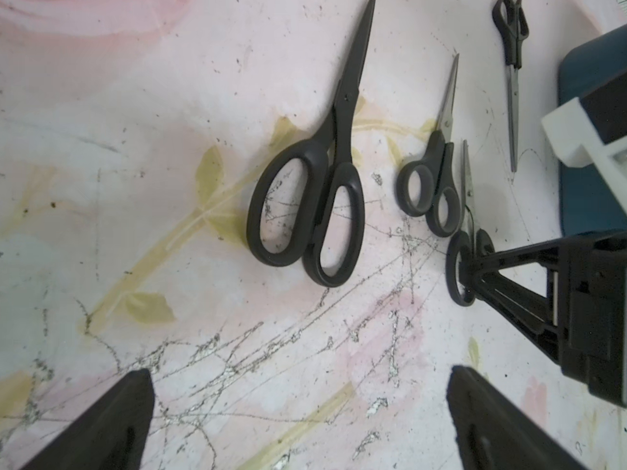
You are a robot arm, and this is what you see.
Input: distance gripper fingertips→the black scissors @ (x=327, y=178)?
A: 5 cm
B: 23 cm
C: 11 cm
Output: C
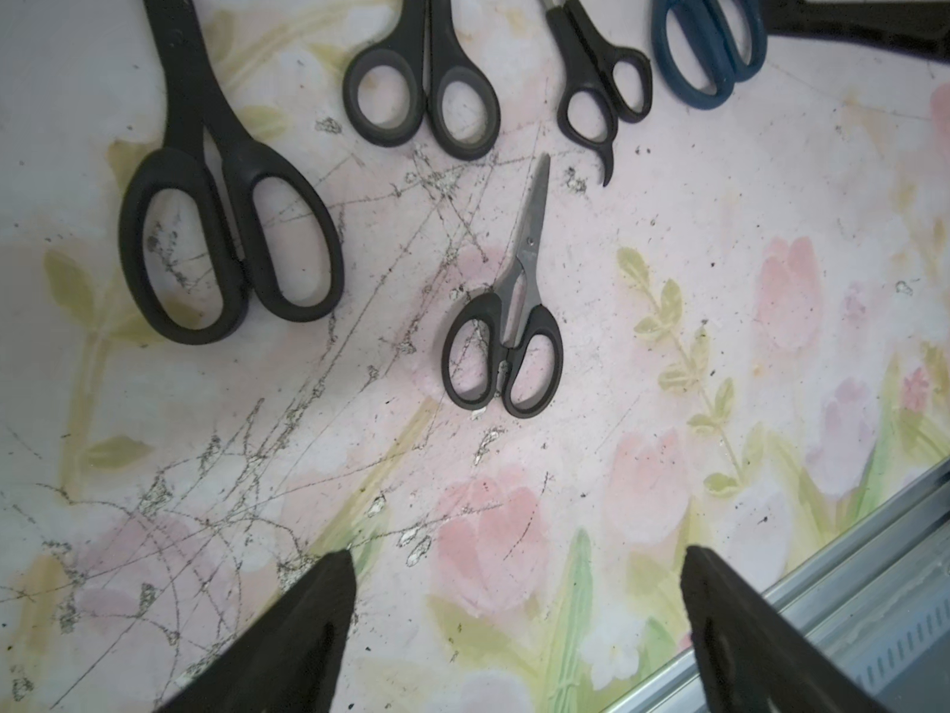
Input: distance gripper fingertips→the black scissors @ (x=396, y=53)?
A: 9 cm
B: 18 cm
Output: B
